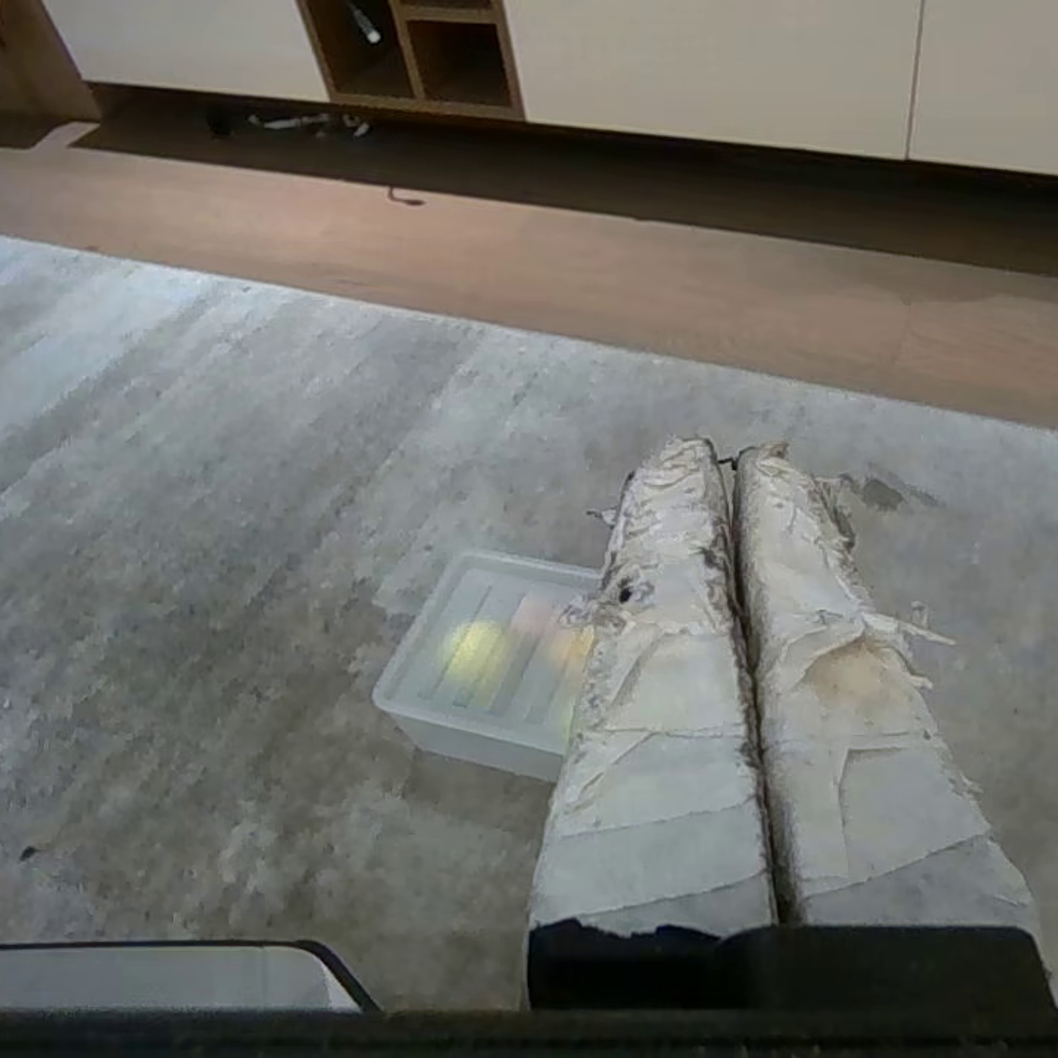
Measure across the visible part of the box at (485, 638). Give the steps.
Physical size ≈ 18.8 cm
Opposite edges: (460, 760), (503, 552)
Apparent size = sqrt((503 - 460)^2 + (760 - 552)^2) = 212 px
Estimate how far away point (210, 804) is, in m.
0.81
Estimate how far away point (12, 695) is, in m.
0.91
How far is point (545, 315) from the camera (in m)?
1.27
